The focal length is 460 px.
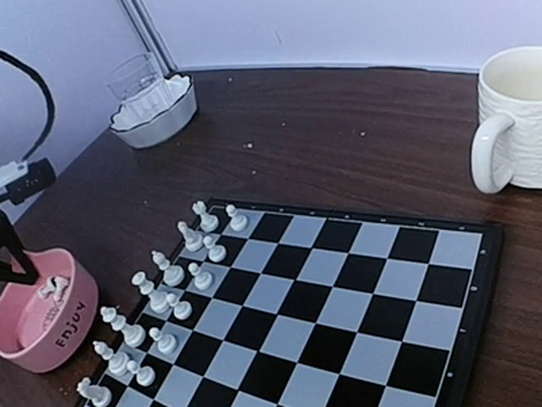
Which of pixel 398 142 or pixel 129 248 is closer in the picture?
pixel 398 142

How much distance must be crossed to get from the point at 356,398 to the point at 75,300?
267 mm

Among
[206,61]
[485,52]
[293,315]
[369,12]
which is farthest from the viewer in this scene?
[206,61]

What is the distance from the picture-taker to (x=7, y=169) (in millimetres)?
416

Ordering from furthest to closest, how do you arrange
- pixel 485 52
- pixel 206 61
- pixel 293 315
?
1. pixel 206 61
2. pixel 485 52
3. pixel 293 315

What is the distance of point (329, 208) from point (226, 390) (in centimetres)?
17.3

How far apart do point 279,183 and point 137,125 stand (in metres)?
0.31

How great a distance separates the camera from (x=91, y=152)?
28.84 inches

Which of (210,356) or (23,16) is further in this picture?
(23,16)

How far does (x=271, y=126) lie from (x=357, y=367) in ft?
1.15

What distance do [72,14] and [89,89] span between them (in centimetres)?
14.5

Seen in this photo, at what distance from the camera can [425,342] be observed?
26.5cm

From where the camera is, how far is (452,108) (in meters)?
0.45

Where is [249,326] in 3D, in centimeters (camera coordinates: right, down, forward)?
(-1.7, 9.0, 32.9)

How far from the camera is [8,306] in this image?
0.44 metres

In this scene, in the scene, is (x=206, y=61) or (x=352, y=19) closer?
(x=352, y=19)

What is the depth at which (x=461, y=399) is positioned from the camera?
0.23 m

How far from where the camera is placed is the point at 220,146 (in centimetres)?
56.6

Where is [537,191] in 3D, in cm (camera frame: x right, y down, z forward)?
(21.5, -1.1, 32.9)

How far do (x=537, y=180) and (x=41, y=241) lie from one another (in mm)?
599

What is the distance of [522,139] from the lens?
0.30m

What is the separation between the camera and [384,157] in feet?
1.42

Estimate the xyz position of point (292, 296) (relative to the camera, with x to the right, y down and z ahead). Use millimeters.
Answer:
(15, 69, 334)
